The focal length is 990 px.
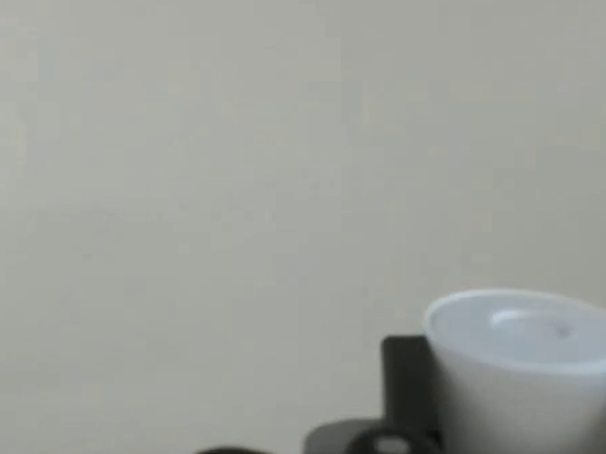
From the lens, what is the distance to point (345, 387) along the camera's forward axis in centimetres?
29.0

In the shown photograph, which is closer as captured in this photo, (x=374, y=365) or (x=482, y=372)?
(x=482, y=372)

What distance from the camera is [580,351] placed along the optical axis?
15.7 cm

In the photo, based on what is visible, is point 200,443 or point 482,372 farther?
point 200,443

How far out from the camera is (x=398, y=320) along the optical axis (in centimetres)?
28.8

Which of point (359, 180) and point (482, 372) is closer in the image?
point (482, 372)

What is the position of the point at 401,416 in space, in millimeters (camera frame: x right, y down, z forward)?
(14, 27, 136)

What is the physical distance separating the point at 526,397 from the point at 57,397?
0.557 feet

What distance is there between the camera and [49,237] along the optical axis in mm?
272

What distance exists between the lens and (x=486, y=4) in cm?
27.3

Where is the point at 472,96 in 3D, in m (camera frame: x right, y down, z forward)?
(0.047, -0.036, 0.277)

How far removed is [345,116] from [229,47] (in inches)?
1.43

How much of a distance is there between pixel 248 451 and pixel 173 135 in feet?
0.526

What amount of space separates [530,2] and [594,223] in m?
0.066

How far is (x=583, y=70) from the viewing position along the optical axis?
0.917 ft

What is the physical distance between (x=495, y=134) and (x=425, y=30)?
0.116 ft

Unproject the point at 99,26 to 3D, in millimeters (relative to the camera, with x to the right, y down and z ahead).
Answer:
(-52, -51, 263)

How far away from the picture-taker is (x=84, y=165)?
0.884ft

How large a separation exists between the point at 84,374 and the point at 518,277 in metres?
0.128

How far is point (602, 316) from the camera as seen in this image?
0.566ft

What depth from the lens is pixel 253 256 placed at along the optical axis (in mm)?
279
